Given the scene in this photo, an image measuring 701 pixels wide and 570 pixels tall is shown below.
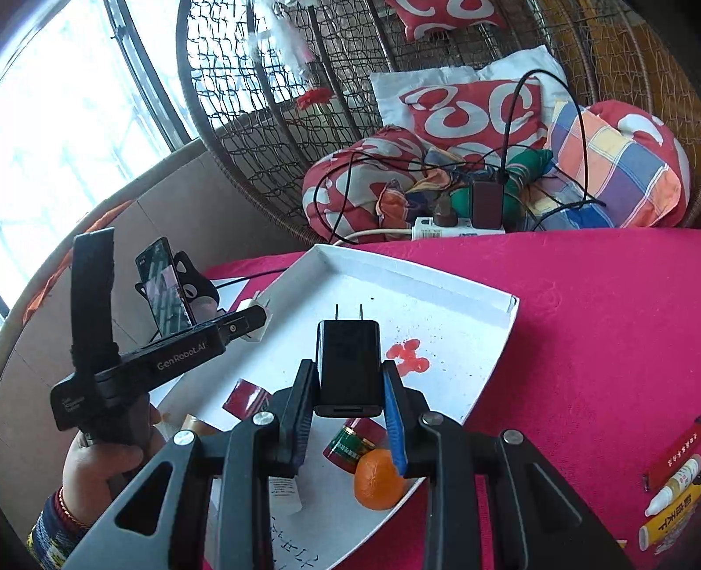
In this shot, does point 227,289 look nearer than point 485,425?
No

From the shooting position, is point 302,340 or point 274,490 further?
point 302,340

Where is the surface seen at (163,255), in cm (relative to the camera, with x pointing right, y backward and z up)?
(-25.6, -30.7, 4.3)

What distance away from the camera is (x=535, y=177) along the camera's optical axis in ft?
1.32

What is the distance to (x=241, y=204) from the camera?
2.106ft

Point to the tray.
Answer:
(496, 349)

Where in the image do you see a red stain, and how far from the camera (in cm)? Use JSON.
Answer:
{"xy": [407, 353], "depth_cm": 22.5}

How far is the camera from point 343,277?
33.5cm

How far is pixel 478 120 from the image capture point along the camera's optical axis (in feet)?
1.68

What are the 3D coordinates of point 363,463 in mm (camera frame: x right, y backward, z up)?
(8, -135, -106)

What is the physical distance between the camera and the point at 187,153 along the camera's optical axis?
0.52m

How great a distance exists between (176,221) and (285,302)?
37.3 cm

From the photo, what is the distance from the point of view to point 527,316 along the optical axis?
0.20 metres

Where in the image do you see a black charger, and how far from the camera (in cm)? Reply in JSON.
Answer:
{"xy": [347, 366], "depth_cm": 11.1}

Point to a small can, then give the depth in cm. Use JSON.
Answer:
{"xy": [350, 445], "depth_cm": 15.5}

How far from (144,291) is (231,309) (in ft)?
0.49

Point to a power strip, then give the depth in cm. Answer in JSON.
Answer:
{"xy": [458, 230], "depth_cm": 32.2}

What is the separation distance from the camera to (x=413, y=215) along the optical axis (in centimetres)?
39.3

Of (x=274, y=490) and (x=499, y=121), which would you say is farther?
(x=499, y=121)

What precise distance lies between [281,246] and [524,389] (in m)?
0.72

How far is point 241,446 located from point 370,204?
0.38 meters

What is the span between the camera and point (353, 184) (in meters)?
0.39
